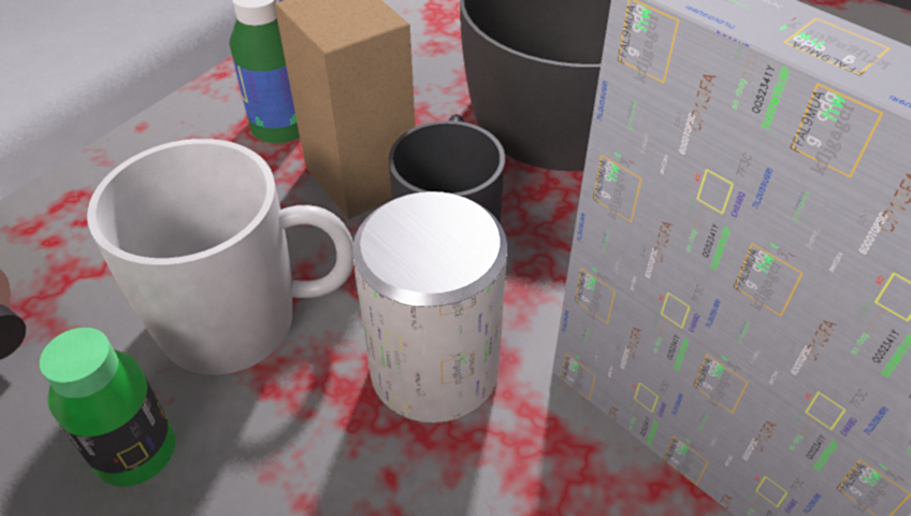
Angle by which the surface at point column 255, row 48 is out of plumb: 28 deg
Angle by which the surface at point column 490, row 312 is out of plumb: 0 deg
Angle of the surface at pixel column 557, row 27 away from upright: 10 deg
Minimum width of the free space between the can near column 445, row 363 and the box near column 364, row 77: 10cm
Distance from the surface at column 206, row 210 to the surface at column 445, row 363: 18cm
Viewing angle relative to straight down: 42 deg
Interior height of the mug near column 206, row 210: 10cm
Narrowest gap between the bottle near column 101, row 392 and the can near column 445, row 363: 11cm
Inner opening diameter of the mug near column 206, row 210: 9cm
